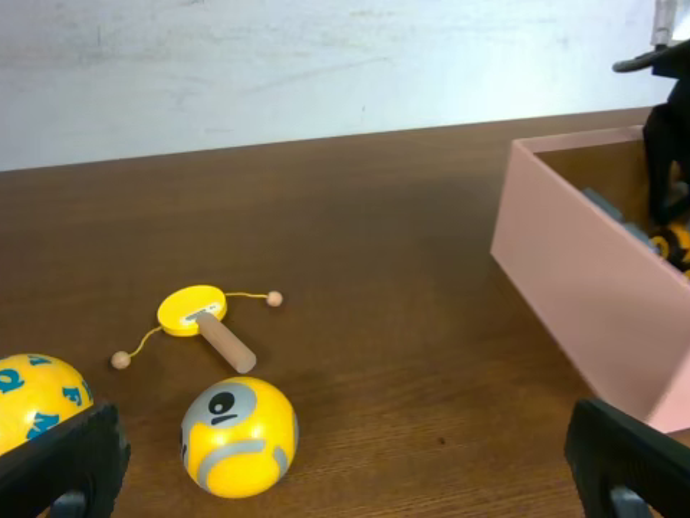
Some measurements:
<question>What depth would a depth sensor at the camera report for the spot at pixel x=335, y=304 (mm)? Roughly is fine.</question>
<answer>The depth is 357 mm.</answer>
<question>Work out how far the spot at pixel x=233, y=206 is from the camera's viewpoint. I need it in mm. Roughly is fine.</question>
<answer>Estimated at 480 mm.</answer>
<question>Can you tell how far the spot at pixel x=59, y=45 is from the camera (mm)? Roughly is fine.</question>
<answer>Around 500 mm.</answer>
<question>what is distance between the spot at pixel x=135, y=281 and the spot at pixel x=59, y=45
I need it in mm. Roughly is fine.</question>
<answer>Estimated: 302 mm.</answer>
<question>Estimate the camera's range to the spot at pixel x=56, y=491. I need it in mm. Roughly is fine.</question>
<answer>Roughly 75 mm.</answer>
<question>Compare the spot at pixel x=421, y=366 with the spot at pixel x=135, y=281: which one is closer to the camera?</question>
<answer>I'd say the spot at pixel x=421, y=366.</answer>
